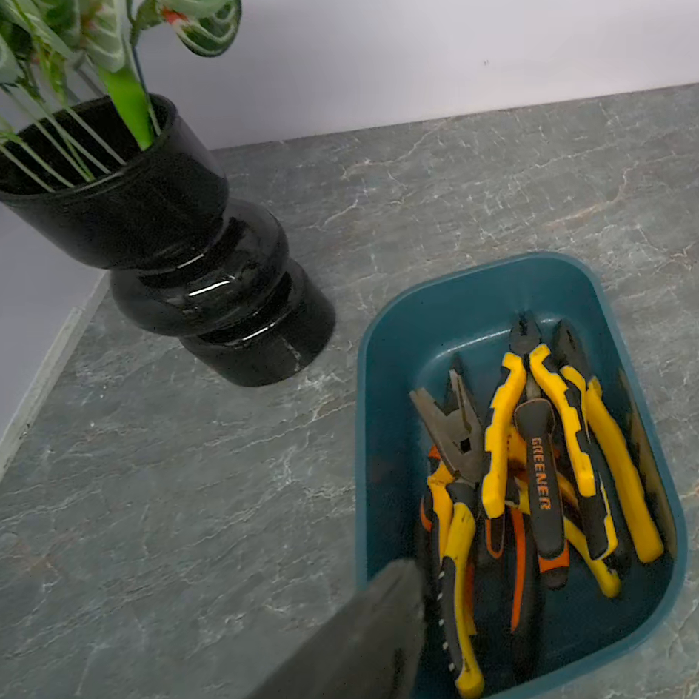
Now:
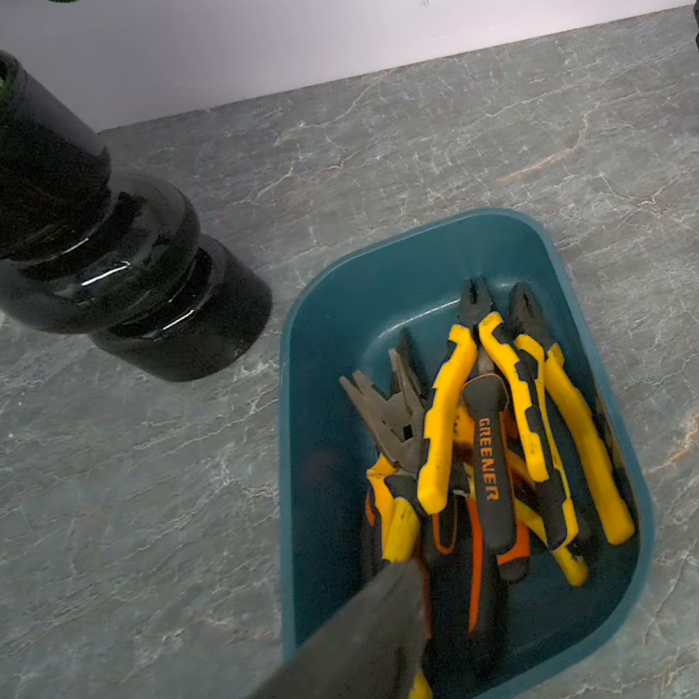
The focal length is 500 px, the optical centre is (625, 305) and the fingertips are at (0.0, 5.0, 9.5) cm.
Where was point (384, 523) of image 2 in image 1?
[443, 524]
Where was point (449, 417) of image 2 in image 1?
[505, 434]
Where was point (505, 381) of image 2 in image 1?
[553, 406]
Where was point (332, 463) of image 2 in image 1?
[391, 469]
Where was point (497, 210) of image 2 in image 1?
[549, 253]
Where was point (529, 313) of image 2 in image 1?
[571, 347]
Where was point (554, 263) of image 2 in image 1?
[602, 303]
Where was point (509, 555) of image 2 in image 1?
[552, 563]
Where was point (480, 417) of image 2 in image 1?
[532, 437]
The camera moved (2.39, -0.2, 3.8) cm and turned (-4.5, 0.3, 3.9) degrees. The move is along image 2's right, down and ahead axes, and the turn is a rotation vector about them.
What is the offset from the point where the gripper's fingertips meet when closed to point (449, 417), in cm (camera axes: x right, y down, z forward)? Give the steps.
Same point in image 1: (505, 434)
Lens distortion: small
With the camera's turn undone = (505, 434) rotated by (4.5, -0.3, -3.9) degrees = (512, 401)
Parallax in x = 512 - 449 = 63 px
Pixels from centre = 512 - 625 = -113 px
Depth = (focal length × move right - pixels from centre × move ahead) / parallax = (500 × 2.39 - (-113) × 3.8) / 63 = (1195 - (-429.4)) / 63 = 1624.4 / 63 = 25.8 cm
Right of the camera ≈ -9.1 cm
Down from the camera ≈ 5.4 cm
Offset = (right, down, depth) - fingertips = (-9.1, 5.4, 25.8) - (0.0, 5.0, 9.5) = (-9.1, 0.4, 16.3) cm
Between the fingers? no
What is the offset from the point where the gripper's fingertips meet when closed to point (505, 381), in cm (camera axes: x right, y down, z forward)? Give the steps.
Same point in image 1: (553, 406)
Lens distortion: small
With the camera's turn undone = (553, 406) rotated by (4.5, -0.3, -3.9) degrees = (557, 370)
Parallax in x = 557 - 505 = 52 px
Pixels from centre = 557 - 625 = -68 px
Depth = (focal length × move right - pixels from centre × move ahead) / parallax = (500 × 2.39 - (-68) × 3.8) / 52 = (1195 - (-258.4)) / 52 = 1453.4 / 52 = 28.0 cm
Right of the camera ≈ -6.7 cm
Down from the camera ≈ 4.0 cm
Offset = (right, down, depth) - fingertips = (-6.7, 4.0, 28.0) - (0.0, 5.0, 9.5) = (-6.7, -1.0, 18.5) cm
Between the fingers? no
